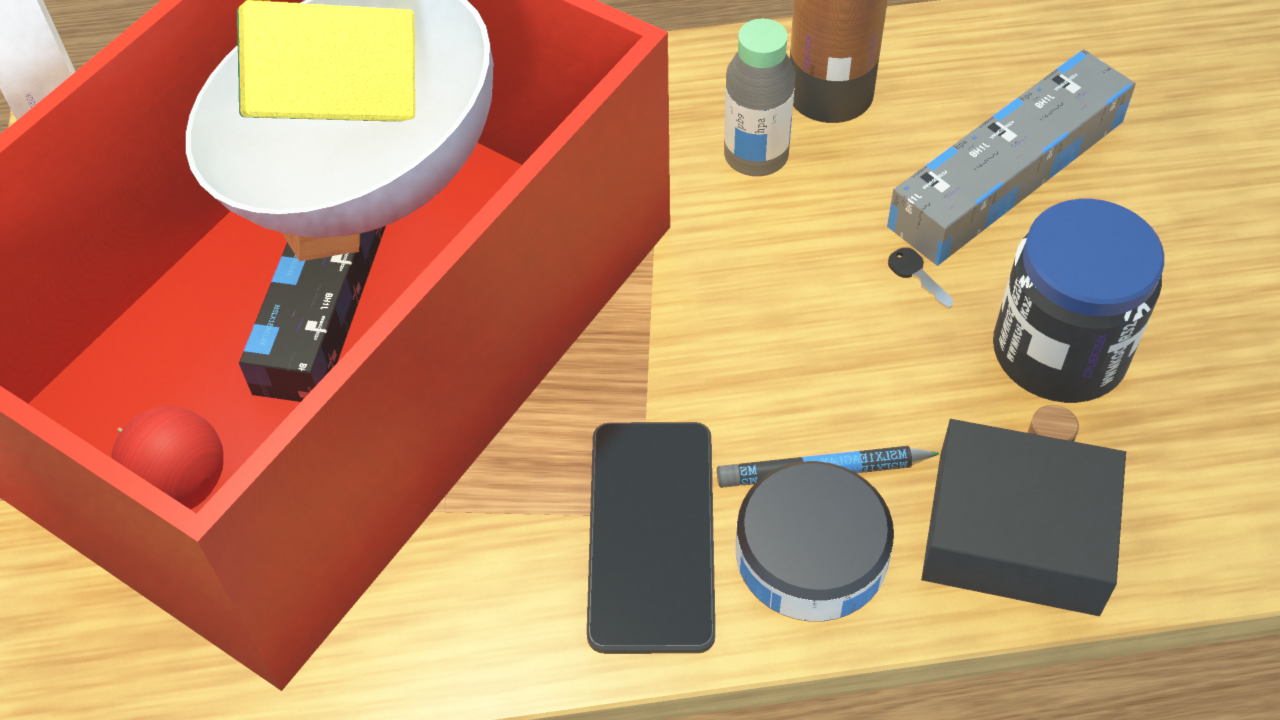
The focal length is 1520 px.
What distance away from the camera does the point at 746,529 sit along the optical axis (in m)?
0.820

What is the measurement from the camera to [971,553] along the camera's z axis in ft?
2.632

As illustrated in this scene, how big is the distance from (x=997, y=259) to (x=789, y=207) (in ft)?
0.450

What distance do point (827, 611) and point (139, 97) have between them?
0.488 m

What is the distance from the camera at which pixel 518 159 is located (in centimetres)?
101.4

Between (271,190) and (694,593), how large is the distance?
1.106ft

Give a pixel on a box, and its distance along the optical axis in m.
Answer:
[1009, 156], 0.963 m

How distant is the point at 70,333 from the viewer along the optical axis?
920mm

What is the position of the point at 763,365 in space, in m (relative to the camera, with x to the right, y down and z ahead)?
(0.075, 0.003, 0.923)

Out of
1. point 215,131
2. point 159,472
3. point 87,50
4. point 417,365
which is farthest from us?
point 87,50

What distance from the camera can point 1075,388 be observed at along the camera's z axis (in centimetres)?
88.3

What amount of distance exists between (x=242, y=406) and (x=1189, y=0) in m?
0.720

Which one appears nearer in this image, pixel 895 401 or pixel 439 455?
pixel 439 455

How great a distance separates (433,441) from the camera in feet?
2.722

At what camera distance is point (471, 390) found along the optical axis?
0.841m

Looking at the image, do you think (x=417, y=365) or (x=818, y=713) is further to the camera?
(x=818, y=713)

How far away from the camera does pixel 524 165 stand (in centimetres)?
79.3

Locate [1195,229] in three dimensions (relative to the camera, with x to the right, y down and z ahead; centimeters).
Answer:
(35.6, -8.4, 97.5)

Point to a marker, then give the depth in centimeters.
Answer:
(842,459), 86.9 centimeters
